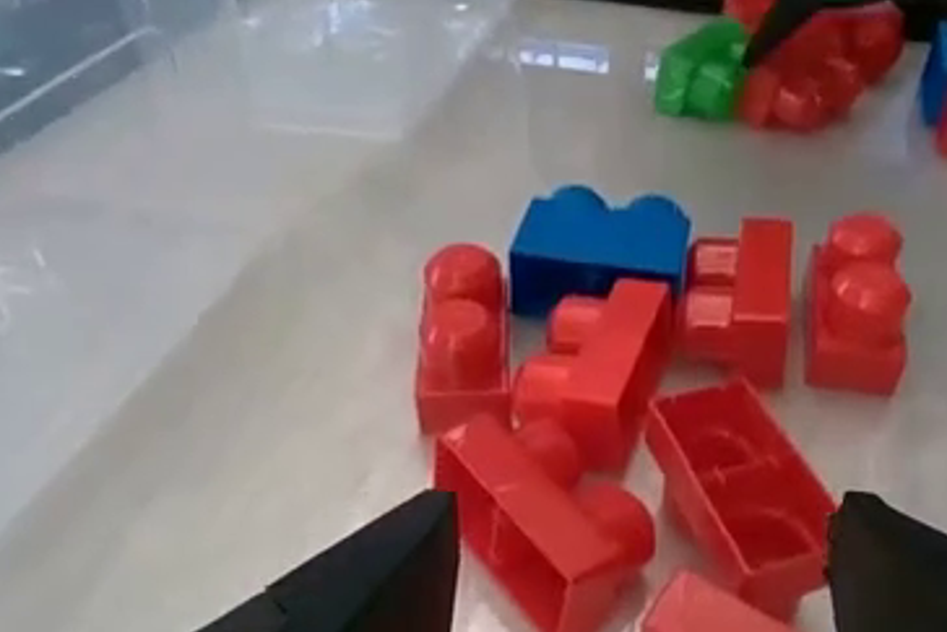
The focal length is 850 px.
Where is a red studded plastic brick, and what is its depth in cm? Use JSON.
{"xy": [464, 316], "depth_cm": 27.4}
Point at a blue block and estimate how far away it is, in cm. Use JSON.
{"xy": [586, 243], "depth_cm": 31.1}
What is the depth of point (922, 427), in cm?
28.9
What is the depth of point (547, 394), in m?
0.260
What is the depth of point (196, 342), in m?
0.322
